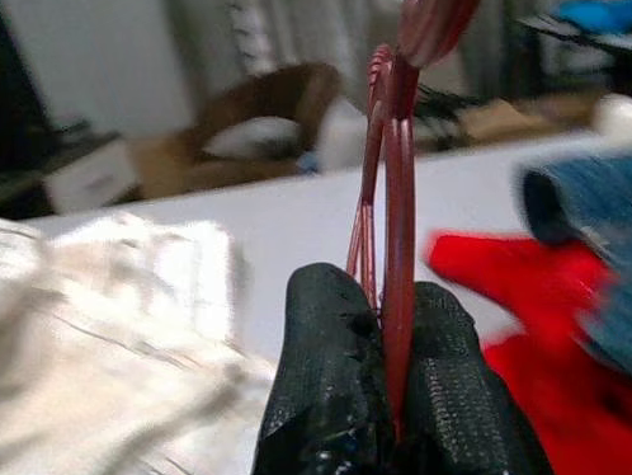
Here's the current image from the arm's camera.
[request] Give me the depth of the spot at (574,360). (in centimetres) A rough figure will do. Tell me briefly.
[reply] The estimated depth of the spot at (574,360) from the camera is 21 cm.
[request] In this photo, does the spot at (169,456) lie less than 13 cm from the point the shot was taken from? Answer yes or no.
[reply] No
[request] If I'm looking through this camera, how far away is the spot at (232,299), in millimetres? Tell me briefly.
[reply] The spot at (232,299) lies at roughly 418 mm from the camera.
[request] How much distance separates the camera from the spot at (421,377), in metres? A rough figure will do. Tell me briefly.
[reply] Relative to the camera, the spot at (421,377) sits at a depth of 0.06 m.
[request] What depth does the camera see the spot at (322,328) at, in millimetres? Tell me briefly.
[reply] From the viewpoint of this photo, the spot at (322,328) is 70 mm away.
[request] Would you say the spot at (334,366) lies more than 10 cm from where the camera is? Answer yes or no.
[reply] No
